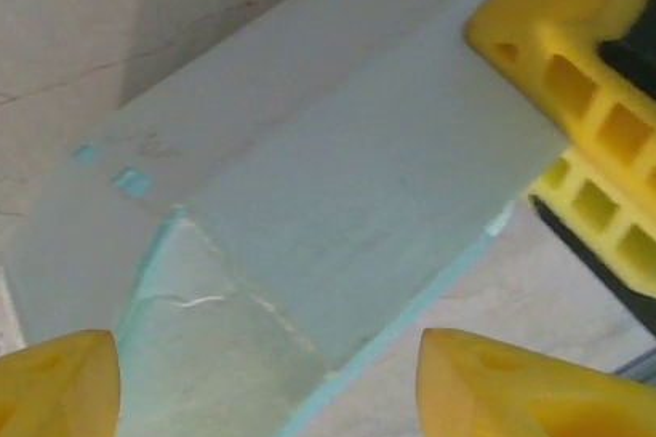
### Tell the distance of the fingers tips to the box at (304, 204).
The box at (304, 204) is 27 mm away.

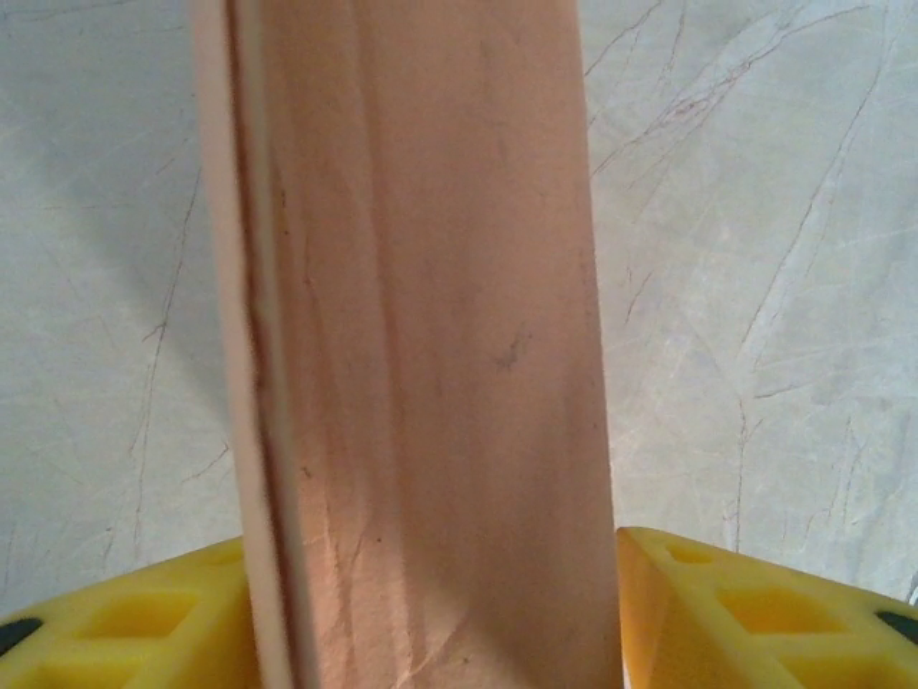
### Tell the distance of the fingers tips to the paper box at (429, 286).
The paper box at (429, 286) is 50 mm away.

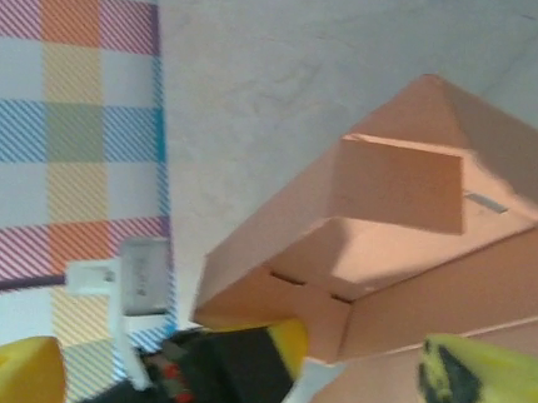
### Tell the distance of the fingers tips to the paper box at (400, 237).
The paper box at (400, 237) is 165 mm away.

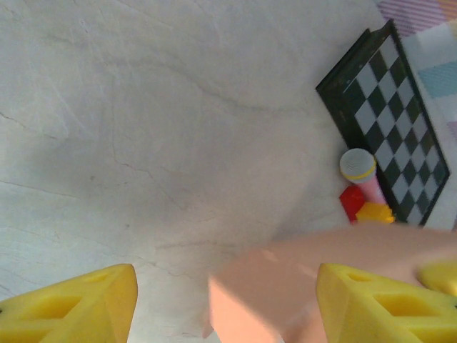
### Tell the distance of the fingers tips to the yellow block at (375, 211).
The yellow block at (375, 211) is 423 mm away.

